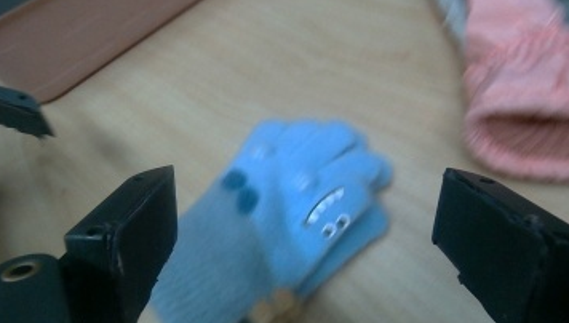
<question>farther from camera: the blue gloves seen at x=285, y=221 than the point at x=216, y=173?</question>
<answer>No.</answer>
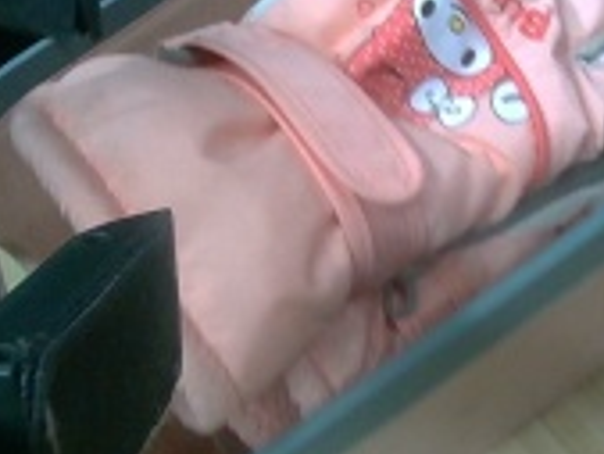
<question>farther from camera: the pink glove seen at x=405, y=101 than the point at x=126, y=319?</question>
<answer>Yes.</answer>
